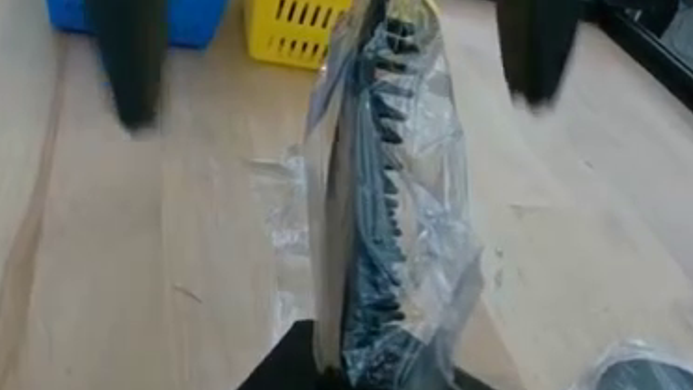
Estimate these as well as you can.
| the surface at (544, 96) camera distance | 101mm. |
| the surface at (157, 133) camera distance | 290mm. |
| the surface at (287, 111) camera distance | 343mm. |
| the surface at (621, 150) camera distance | 437mm. |
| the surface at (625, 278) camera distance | 320mm. |
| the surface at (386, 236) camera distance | 96mm. |
